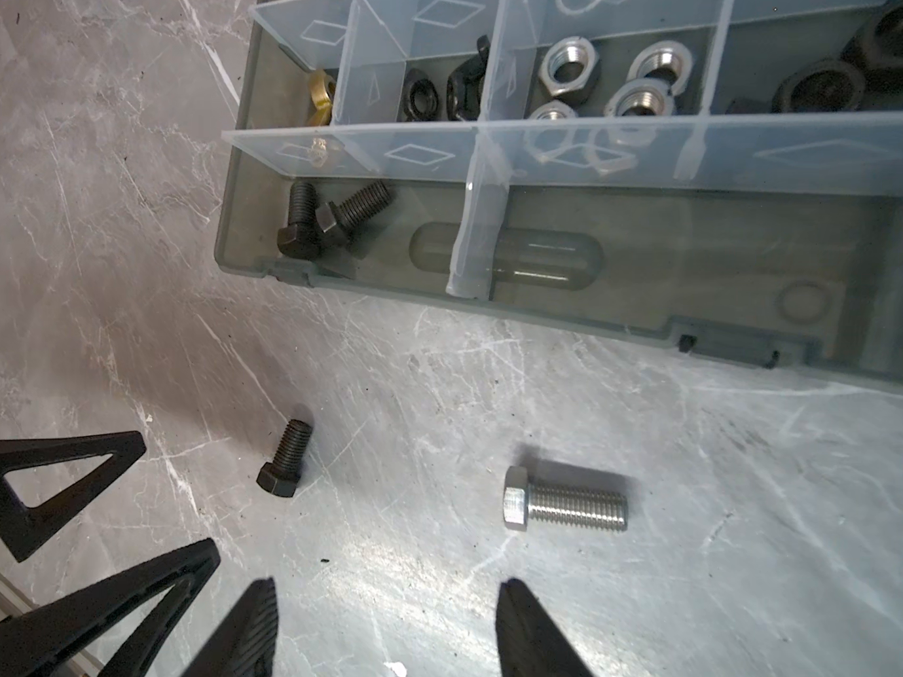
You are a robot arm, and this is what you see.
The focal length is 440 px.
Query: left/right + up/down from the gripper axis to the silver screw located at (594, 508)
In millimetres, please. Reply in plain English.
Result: The sideways and vertical offset from the gripper's axis to the silver screw located at (594, 508) is 89 mm right and 51 mm down.
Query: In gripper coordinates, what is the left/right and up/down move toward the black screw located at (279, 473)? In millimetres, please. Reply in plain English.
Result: Aligning the claw with the black screw located at (279, 473) in the gripper frame takes 61 mm left and 92 mm down.
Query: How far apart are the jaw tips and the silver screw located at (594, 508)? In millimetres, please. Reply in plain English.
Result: The silver screw located at (594, 508) sits 128 mm from the gripper's fingertips.
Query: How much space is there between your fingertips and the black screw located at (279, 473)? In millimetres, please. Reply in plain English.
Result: Straight-line range from the fingertips to the black screw located at (279, 473): 181 mm.
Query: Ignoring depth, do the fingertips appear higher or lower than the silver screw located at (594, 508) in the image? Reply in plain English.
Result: The fingertips are lower in the image.
